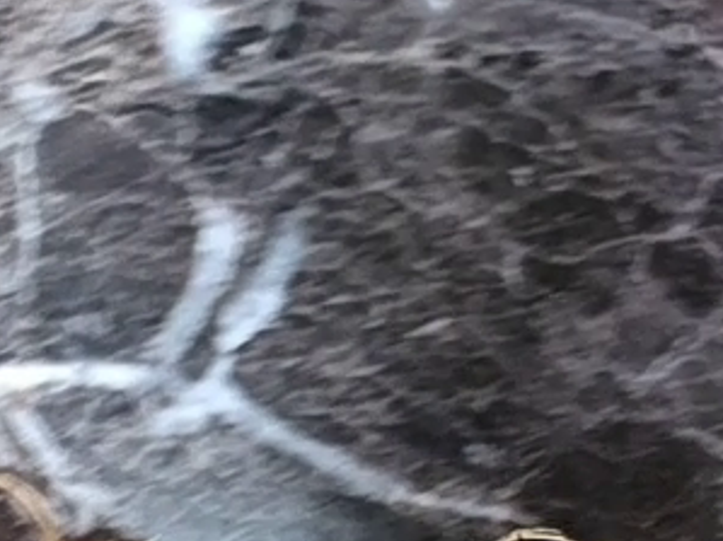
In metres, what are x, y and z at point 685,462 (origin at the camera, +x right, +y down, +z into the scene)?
(0.039, 0.025, 0.096)

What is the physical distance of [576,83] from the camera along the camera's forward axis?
0.304ft

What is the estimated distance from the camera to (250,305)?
10.4 cm

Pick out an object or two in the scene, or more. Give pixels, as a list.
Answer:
- thin gold-toned ring (554, 537)

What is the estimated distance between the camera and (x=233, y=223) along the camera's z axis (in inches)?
4.06

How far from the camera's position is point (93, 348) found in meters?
0.109

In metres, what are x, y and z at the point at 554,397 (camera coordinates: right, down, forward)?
(0.023, 0.016, 0.098)

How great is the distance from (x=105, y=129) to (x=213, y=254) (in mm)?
22

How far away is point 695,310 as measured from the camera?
9.3cm

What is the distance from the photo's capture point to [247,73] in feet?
0.329

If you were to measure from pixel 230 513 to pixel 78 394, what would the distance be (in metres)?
0.026

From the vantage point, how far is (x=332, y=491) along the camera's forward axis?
0.105 m

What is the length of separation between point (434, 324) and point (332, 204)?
0.019 meters

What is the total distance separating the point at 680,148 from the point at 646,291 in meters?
0.017

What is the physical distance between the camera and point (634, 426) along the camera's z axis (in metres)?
0.097

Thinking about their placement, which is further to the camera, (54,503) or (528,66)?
(54,503)
